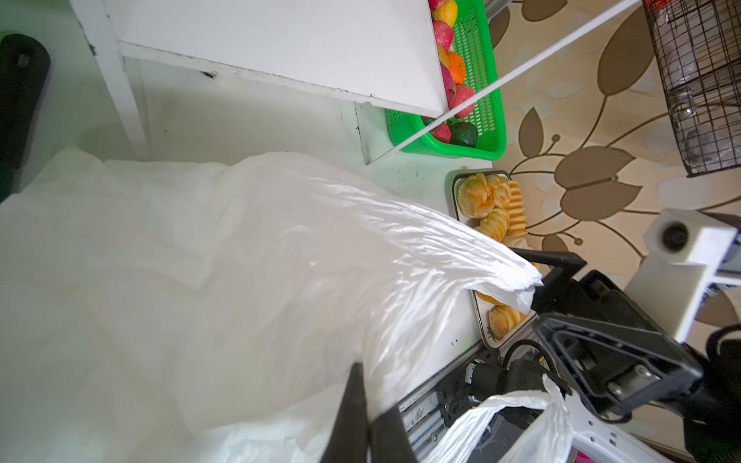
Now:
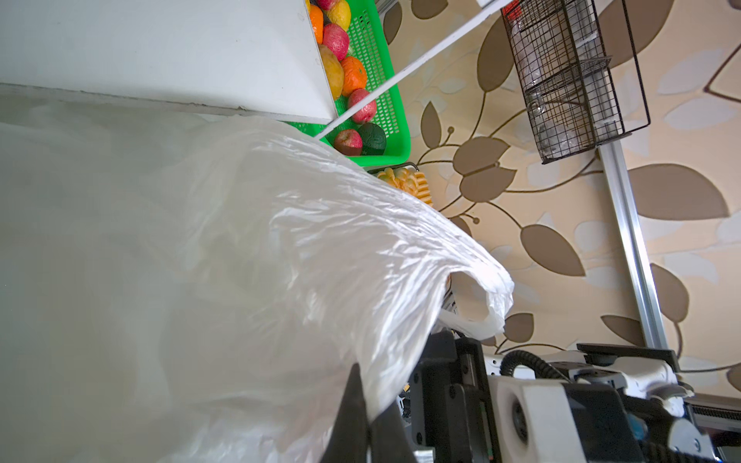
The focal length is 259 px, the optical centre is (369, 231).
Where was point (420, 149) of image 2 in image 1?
[515, 158]
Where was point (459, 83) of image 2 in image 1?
[573, 87]
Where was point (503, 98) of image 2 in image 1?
[630, 102]
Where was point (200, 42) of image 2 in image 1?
[348, 39]
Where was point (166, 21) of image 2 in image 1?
[328, 22]
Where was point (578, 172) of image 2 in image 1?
[738, 194]
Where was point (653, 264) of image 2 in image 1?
out of view
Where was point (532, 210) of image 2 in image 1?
hidden
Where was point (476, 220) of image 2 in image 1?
[578, 241]
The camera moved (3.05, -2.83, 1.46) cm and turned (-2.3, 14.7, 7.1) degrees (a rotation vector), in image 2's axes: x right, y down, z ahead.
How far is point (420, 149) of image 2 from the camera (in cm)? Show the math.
Match in image 1: (515, 158)
Lens distortion: small
With the camera's turn undone = (515, 158) rotated by (2.3, -14.7, -7.1) degrees = (429, 142)
Parallax in x = 429 - 420 = 9 px, too small to triangulate
Estimated depth: about 73.2 cm
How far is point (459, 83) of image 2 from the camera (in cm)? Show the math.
Match in image 1: (573, 87)
Lens distortion: small, but non-square pixels can throw off triangulation
Estimated depth: about 63.3 cm
